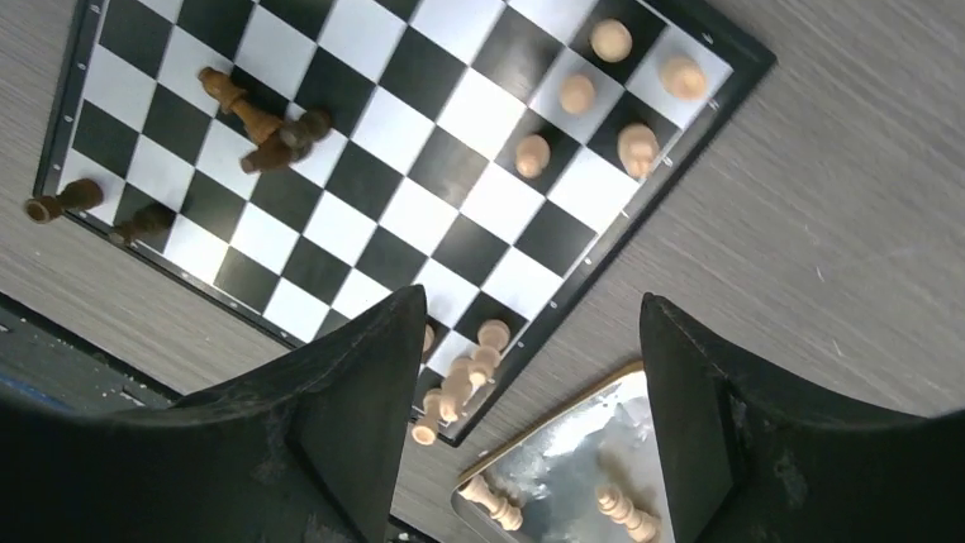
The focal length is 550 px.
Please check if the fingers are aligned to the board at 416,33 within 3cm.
No.

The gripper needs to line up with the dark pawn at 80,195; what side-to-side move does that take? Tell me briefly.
About 24.4cm left.

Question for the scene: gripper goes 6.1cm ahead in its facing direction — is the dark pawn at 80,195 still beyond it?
Yes.

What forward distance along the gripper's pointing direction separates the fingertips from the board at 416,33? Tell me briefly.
Looks like 14.5cm.

